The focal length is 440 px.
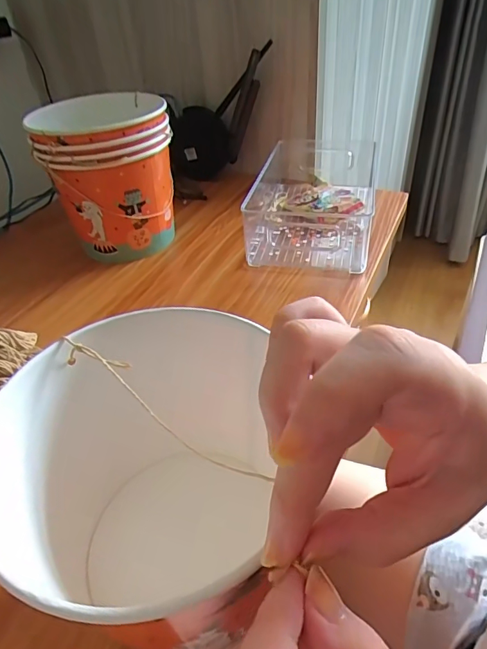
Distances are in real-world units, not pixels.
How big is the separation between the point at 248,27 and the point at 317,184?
23.2 cm

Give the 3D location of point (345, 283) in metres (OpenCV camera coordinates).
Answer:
(0.119, -0.048, 0.512)

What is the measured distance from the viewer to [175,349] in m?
0.281

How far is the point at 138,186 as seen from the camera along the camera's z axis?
20.29 inches

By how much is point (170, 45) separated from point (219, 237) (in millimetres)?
325

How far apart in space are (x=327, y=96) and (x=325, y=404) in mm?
630

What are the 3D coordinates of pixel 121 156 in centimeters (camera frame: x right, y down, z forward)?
(-13.6, -18.6, 48.5)

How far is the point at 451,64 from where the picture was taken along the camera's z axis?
2060 millimetres

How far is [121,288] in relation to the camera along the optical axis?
0.532 m

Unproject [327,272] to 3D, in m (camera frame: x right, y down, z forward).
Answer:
(0.100, -0.062, 0.520)

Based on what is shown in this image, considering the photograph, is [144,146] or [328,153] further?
[328,153]

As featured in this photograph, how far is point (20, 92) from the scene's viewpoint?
32.39 inches

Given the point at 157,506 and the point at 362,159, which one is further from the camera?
the point at 362,159

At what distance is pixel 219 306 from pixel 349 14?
43.5 centimetres

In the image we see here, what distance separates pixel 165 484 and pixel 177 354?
108mm

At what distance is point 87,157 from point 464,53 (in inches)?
88.20

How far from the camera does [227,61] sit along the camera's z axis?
0.647 metres

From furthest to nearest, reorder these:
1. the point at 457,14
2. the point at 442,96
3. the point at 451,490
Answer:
the point at 442,96
the point at 457,14
the point at 451,490

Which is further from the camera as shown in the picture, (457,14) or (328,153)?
(457,14)

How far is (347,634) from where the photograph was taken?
0.444 feet

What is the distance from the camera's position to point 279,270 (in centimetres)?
53.7

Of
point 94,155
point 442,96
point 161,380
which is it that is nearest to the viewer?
point 161,380

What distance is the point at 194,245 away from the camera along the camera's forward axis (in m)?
0.610
